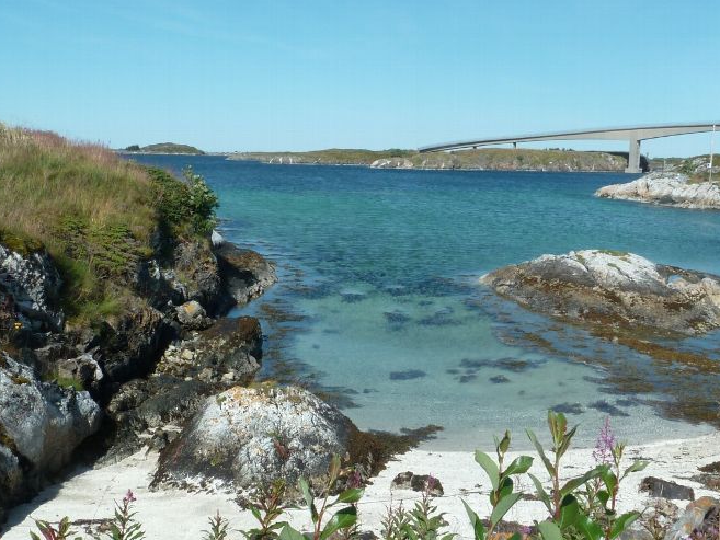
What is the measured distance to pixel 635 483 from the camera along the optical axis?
9567 millimetres

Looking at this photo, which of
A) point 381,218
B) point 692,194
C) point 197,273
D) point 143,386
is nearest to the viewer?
point 143,386

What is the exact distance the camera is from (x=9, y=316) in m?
10.6

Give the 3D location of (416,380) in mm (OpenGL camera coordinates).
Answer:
(1232, -2393, -14792)

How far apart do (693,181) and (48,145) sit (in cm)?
6944

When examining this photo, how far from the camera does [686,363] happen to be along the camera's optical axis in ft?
53.2

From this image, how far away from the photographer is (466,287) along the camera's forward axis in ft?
82.4

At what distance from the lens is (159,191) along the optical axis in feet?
64.2

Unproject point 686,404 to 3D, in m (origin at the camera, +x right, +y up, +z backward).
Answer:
(6.57, -2.72, -13.68)

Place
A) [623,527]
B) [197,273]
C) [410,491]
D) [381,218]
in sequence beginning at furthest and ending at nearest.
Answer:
[381,218]
[197,273]
[410,491]
[623,527]

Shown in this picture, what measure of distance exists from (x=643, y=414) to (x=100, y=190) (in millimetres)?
13612

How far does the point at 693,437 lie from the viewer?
39.4ft

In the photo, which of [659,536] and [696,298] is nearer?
[659,536]

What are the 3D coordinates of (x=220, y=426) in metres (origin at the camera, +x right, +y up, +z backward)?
(-1.97, -2.24, -9.82)

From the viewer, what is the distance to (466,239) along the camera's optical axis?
3945 centimetres

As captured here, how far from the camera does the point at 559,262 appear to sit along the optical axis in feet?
76.4

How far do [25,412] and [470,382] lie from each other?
8848 mm

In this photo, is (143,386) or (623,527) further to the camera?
(143,386)

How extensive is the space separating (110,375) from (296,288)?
1203 centimetres

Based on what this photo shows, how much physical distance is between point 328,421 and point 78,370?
4181 millimetres

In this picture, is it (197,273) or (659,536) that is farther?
(197,273)

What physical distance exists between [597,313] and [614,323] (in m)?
0.78

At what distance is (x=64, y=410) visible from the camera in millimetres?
9705
